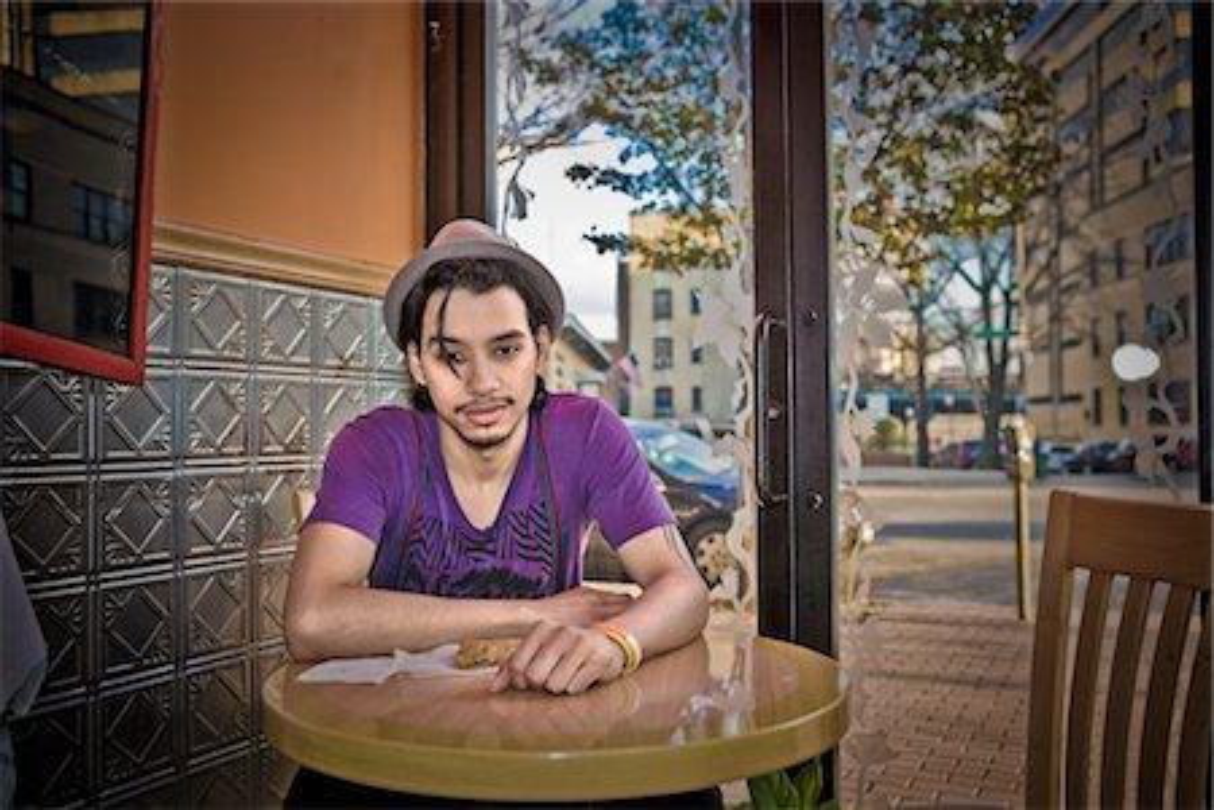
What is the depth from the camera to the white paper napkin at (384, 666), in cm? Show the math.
Edges: (304, 682), (491, 665)
Real size parallel to the image plane ≈ 25.0 cm
Size in the image = √((491 - 304)² + (682 - 665)²) = 188 px
Focal length ≈ 1150 px
Distance from the camera = focal length · real size / size in the image = 1150 · 25.0 / 188 = 152.9 cm
